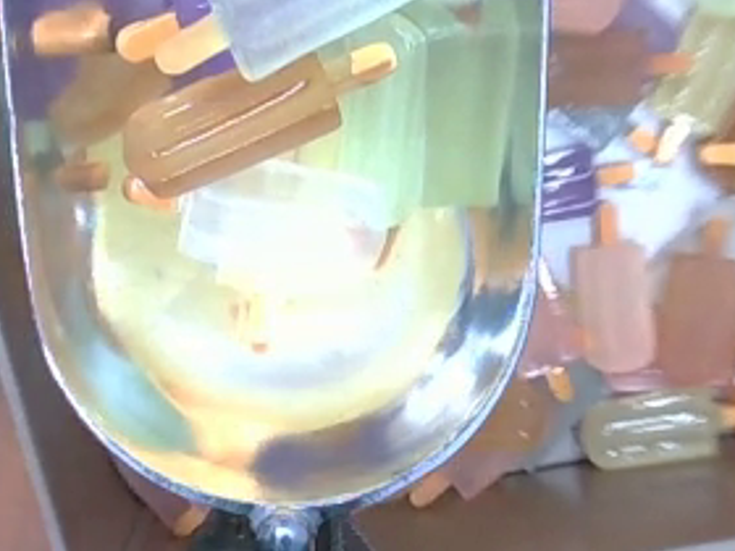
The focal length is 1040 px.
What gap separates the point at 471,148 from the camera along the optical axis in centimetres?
11.5

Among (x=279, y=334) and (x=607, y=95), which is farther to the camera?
(x=607, y=95)

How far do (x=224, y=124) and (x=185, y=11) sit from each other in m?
0.012

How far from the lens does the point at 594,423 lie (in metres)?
0.224

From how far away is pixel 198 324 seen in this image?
113mm

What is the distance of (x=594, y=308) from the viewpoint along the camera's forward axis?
0.725 ft

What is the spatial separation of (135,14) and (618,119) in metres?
0.129

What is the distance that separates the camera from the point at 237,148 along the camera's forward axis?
11.2cm

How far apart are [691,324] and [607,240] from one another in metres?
0.026

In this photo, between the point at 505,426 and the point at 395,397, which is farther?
the point at 505,426

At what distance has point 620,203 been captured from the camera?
219 millimetres

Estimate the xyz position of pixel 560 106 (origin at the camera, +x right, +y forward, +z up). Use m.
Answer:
(0.038, 0.213, 0.033)

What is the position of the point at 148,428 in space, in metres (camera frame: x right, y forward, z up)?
(-0.024, 0.112, -0.017)

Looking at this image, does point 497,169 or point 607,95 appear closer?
point 497,169

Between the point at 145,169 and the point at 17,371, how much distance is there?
0.073m

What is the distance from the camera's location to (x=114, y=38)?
109mm

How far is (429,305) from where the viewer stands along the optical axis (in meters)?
0.116

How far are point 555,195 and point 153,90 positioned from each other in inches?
4.84

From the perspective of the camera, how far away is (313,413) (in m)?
0.115

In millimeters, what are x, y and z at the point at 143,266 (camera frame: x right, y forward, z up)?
(-24, 112, 1)

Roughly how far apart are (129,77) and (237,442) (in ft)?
0.133
